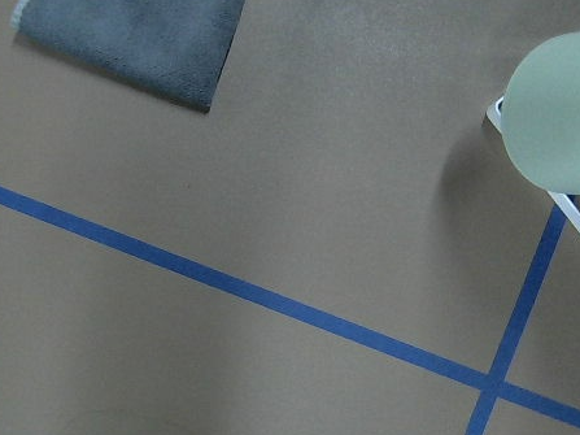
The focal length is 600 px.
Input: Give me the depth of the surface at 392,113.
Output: Roughly 14.3 in
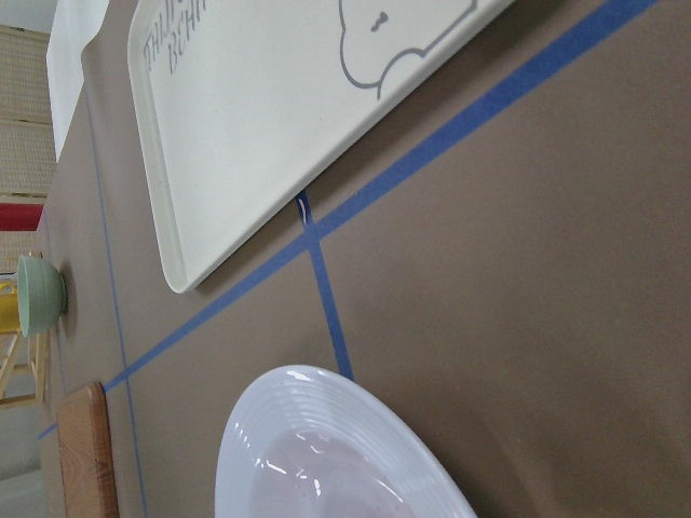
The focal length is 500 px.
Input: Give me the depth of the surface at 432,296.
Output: Roughly 8.1 in
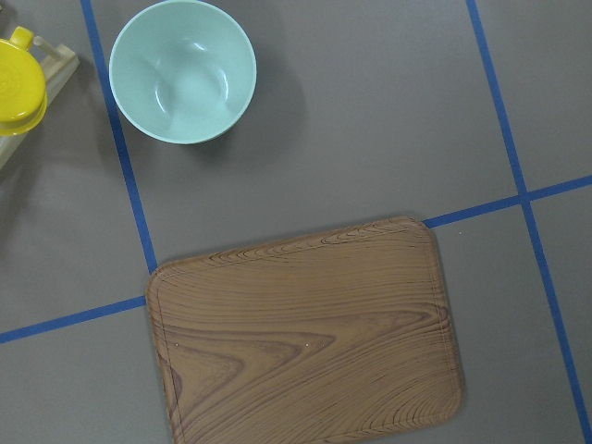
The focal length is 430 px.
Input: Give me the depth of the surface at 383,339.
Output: Roughly 17.1 in
